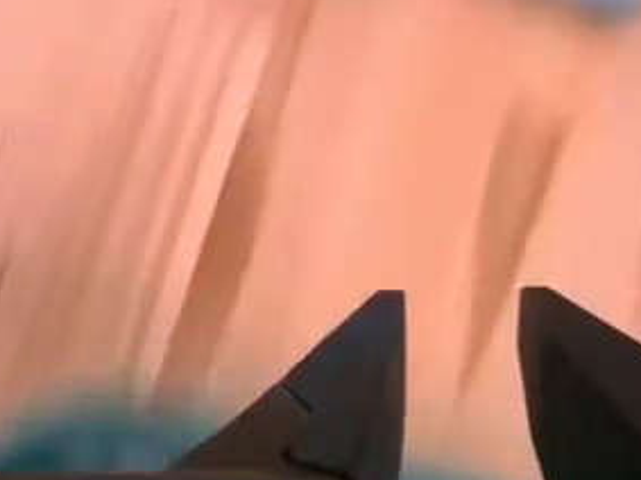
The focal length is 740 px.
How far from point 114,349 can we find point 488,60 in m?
0.17

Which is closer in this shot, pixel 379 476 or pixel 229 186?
pixel 379 476

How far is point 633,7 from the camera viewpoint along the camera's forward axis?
0.998 feet

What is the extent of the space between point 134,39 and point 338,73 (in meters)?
0.07

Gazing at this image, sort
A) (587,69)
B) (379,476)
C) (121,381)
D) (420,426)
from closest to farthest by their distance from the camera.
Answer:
1. (379,476)
2. (121,381)
3. (420,426)
4. (587,69)

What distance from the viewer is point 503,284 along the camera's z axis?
10.75 inches

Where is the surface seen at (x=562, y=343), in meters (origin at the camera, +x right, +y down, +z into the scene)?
(0.028, 0.012, 0.083)

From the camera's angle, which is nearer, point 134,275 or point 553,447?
point 553,447

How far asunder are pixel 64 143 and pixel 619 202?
0.21 meters

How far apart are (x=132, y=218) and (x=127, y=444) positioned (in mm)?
66

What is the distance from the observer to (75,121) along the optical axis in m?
0.23

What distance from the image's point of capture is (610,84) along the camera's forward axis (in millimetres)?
297

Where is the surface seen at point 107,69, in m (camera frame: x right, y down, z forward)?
(-0.064, -0.053, 0.230)

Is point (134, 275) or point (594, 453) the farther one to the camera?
point (134, 275)

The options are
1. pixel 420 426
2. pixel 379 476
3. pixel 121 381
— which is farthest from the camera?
pixel 420 426

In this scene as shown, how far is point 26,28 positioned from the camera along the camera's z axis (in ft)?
0.73

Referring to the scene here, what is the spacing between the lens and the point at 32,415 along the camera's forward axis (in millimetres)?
219

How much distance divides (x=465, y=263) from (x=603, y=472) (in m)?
0.20

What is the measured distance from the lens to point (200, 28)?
240mm

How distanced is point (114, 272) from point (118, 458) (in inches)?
2.13

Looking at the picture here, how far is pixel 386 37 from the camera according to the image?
263 millimetres

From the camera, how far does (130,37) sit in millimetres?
233

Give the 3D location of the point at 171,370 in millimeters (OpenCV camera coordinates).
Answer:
(-44, 39, 232)
